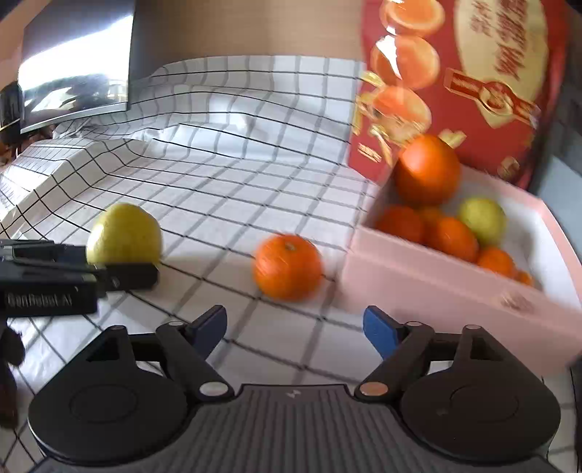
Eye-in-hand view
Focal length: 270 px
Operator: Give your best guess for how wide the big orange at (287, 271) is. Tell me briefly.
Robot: Maybe 0.044 meters.
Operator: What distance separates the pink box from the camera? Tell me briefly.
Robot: Approximately 0.142 meters.
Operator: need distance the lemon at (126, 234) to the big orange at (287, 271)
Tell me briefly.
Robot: Best guess: 0.111 meters.
